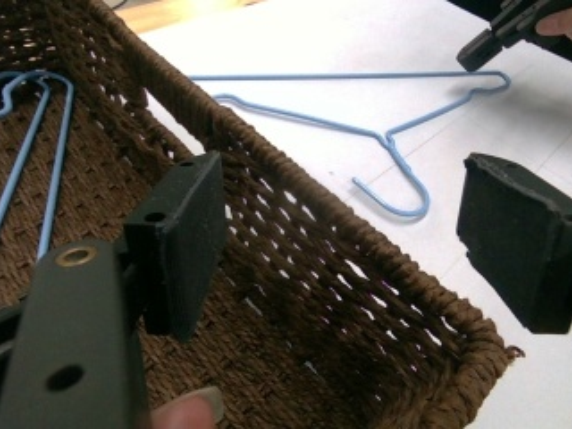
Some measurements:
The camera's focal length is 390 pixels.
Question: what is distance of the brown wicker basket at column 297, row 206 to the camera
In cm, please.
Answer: 16.4cm.

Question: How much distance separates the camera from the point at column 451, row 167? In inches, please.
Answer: 13.4in.

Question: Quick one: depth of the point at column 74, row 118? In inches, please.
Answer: 12.9in.

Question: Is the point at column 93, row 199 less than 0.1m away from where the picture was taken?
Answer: No.

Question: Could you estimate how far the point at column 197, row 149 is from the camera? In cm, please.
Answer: 32.5cm.

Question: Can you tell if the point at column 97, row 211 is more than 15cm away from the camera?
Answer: Yes.

